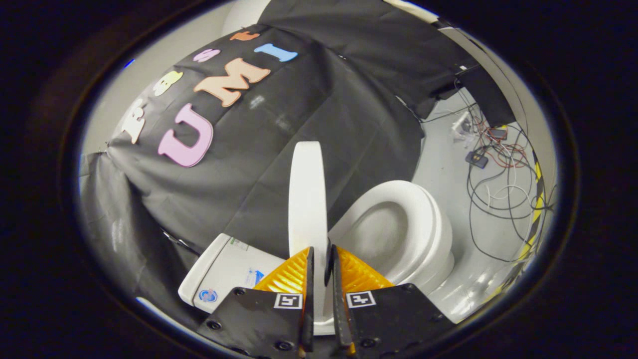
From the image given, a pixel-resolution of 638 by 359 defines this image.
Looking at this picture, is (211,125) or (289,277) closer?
(289,277)

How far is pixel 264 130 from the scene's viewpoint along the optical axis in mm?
626

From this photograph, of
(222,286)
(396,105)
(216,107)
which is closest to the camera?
(222,286)

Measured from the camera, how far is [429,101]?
0.783 metres

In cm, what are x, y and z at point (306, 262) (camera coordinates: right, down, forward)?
(-1.3, 6.6, 11.1)

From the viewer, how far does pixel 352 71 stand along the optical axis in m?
0.748

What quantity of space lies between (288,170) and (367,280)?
0.621 meters

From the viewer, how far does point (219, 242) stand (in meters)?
0.361

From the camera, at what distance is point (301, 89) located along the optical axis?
0.658 meters

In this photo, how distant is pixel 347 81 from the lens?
0.744m

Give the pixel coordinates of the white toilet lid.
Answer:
[307, 199]

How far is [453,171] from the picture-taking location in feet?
1.789

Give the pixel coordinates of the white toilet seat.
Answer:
[423,219]

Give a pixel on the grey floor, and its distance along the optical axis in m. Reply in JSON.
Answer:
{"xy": [448, 164], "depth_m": 0.590}

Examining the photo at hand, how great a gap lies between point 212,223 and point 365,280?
2.287 ft

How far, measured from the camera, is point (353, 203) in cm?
73.7

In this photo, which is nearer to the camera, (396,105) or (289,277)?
(289,277)

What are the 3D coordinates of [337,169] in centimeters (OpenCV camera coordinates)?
(6.2, -8.5, 71.7)

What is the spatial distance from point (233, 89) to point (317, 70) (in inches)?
18.25

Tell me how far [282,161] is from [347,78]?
68.7cm

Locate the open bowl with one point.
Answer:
(376,234)
